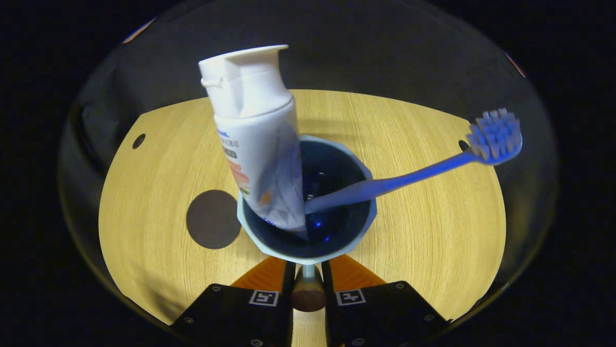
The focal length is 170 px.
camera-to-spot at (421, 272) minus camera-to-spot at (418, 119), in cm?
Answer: -14.3
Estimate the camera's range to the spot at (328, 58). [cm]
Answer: 24.6
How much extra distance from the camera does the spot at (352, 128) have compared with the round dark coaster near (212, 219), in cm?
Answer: 9.2
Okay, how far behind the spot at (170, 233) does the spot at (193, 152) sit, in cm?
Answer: 7.7
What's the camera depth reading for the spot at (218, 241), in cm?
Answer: 18.4
